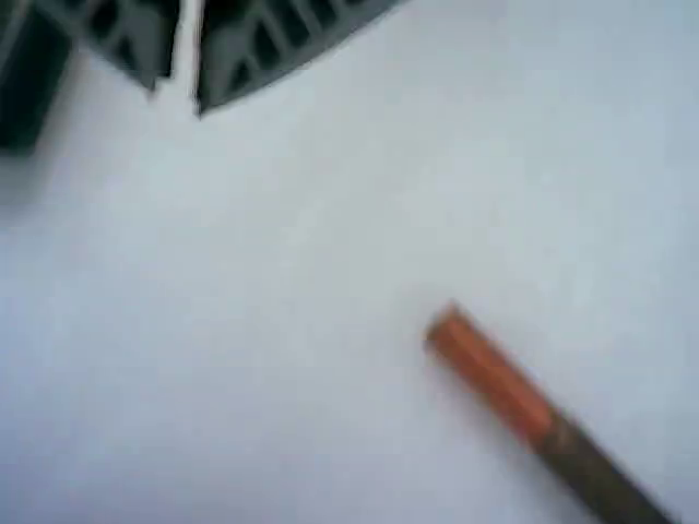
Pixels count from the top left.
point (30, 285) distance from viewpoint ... 217 mm
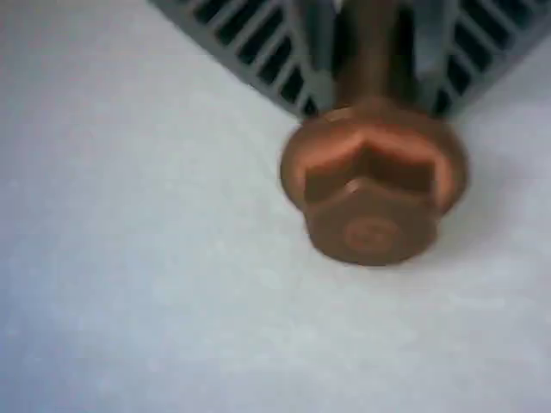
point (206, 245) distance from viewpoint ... 145 mm
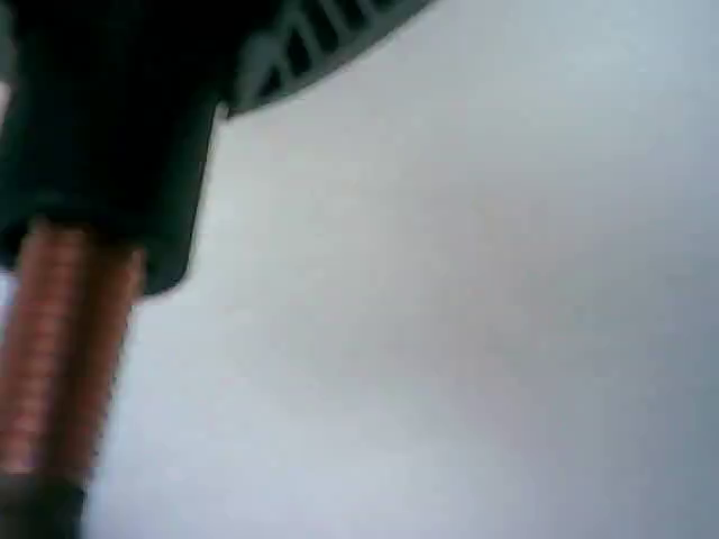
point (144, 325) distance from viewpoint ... 232 mm
